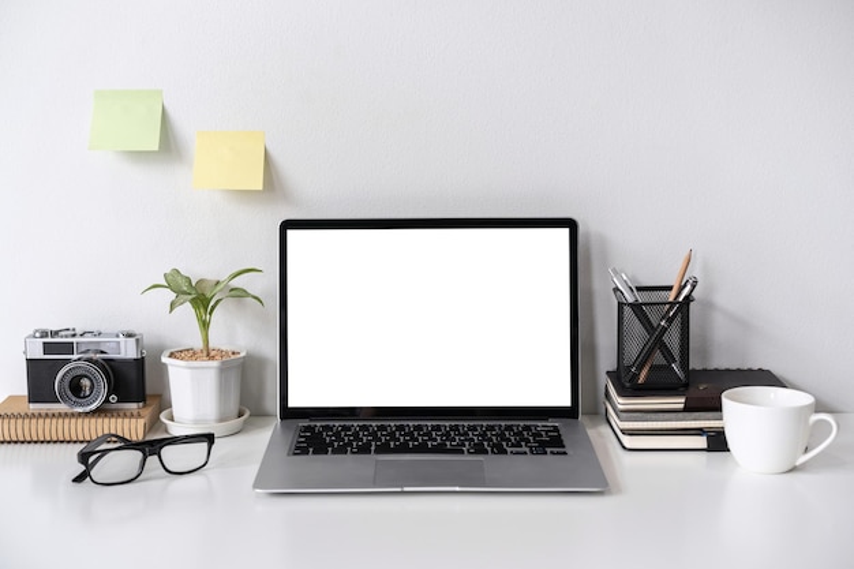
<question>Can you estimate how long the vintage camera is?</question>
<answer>0.12 m</answer>
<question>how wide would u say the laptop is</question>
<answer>0.31 m</answer>
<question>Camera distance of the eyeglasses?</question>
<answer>1.40 m</answer>
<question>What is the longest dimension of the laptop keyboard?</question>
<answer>0.27 m</answer>
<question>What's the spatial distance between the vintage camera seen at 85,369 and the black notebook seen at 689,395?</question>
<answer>0.62 m</answer>
